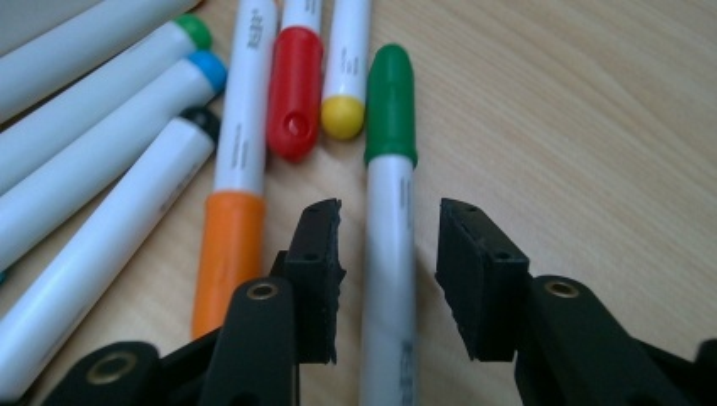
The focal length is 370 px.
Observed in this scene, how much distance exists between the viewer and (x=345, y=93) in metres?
0.120

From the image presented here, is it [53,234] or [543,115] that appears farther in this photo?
[543,115]

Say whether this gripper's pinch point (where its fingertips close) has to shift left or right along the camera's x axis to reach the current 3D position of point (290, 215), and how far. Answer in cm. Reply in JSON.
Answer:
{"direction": "left", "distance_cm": 3.1}

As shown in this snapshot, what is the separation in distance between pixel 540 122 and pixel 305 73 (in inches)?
3.52

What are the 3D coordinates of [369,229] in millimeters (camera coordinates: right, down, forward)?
(4, 7, 109)

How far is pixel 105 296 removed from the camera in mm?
105

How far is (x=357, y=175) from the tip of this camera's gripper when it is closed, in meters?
0.024

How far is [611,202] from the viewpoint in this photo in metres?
0.129

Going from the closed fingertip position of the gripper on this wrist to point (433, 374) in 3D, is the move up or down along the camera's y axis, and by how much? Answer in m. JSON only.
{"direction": "down", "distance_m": 0.041}

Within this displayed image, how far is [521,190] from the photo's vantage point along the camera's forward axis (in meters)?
0.128

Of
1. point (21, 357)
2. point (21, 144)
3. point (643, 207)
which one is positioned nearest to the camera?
point (21, 357)

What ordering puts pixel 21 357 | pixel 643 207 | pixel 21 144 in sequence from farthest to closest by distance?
pixel 643 207 → pixel 21 144 → pixel 21 357

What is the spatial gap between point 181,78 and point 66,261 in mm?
63

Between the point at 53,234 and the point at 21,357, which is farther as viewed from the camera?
the point at 53,234

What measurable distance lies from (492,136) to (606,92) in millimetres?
55

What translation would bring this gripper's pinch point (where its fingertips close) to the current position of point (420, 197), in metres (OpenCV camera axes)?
(0.012, -0.011, 0.012)

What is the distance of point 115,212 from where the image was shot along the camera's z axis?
0.332 feet

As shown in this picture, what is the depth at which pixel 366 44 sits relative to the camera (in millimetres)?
131

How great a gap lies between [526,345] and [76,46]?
0.156 metres

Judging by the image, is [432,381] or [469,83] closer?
[432,381]

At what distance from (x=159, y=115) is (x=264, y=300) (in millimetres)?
82

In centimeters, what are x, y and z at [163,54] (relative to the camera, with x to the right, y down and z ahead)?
(-6.5, -5.0, 12.3)

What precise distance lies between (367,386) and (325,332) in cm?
3.3

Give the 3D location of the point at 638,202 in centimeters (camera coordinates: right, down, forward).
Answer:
(10.0, -0.1, 13.0)

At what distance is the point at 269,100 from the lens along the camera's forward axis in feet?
0.388

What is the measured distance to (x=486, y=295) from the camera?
0.070 meters

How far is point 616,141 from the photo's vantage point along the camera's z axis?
139 mm
